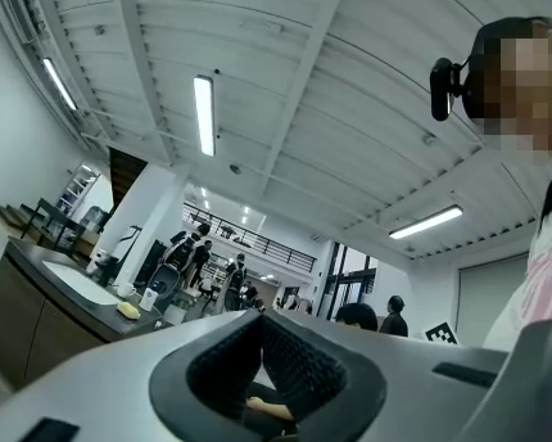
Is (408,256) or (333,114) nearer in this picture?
(333,114)

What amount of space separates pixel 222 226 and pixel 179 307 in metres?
2.856

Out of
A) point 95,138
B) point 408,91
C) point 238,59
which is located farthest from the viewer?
point 95,138

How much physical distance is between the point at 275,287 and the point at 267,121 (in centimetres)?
491.7

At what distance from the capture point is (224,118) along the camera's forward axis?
222.9 cm

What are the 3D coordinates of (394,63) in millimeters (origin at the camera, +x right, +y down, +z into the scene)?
(939, -1182, 1115)

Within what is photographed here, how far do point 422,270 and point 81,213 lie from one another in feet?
25.960

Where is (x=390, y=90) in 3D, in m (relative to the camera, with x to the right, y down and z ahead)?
(0.987, -1.074, 1.324)

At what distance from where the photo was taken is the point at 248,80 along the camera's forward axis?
64.85 inches

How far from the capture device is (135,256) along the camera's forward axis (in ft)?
8.646

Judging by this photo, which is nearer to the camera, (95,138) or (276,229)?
(95,138)

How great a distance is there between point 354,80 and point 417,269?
156.85 inches

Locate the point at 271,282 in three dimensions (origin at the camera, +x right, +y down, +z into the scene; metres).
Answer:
(-0.122, 1.878, 5.831)

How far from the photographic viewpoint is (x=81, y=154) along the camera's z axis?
3.279m

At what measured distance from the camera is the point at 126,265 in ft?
8.378

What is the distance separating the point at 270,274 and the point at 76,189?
577.3cm

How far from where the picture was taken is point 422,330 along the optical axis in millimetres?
2899

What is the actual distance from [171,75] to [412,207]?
3.580m

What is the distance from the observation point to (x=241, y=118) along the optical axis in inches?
84.52

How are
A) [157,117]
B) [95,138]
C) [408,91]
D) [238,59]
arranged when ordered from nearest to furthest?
[408,91]
[238,59]
[157,117]
[95,138]

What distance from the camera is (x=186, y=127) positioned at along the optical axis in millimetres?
2569

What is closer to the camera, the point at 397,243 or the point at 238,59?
the point at 238,59

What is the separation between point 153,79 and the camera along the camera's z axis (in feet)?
5.980
